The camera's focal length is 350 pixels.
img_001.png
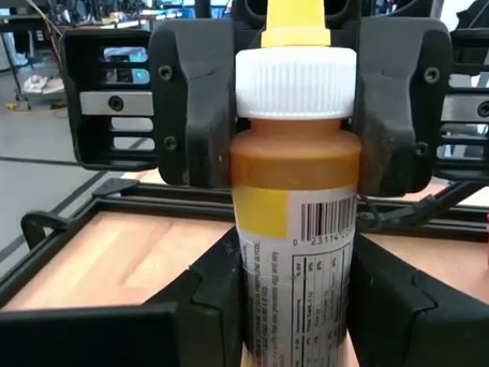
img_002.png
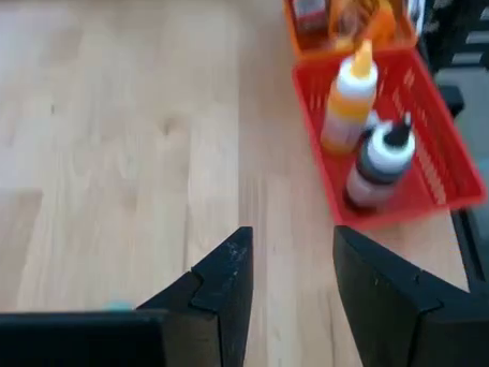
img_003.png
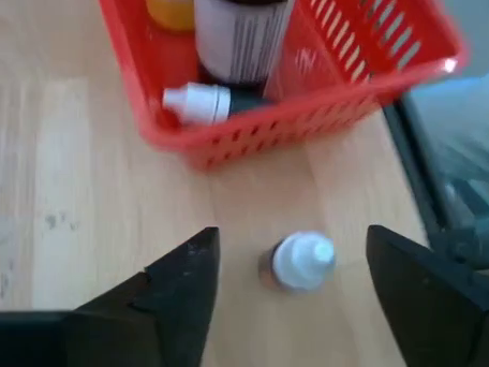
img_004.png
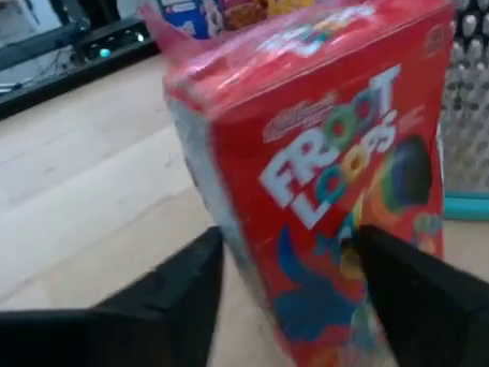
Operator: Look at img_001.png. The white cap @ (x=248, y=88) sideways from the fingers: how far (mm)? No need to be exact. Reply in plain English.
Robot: Seen from the wrist camera, the white cap @ (x=248, y=88) is offset from the fingertips by 12 mm left.
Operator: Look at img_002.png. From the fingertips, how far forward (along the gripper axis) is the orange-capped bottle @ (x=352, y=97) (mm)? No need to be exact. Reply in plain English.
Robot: In the gripper's forward direction, the gap from the tips to the orange-capped bottle @ (x=352, y=97) measures 160 mm.
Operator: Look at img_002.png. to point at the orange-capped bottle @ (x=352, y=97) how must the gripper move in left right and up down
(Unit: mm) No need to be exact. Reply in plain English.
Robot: Centering the claw on the orange-capped bottle @ (x=352, y=97) means moving it 57 mm right and 24 mm up.
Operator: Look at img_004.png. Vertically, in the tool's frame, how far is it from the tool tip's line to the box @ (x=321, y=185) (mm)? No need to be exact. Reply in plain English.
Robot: In the tool frame, the up-or-down offset from the tool line to the box @ (x=321, y=185) is 22 mm up.
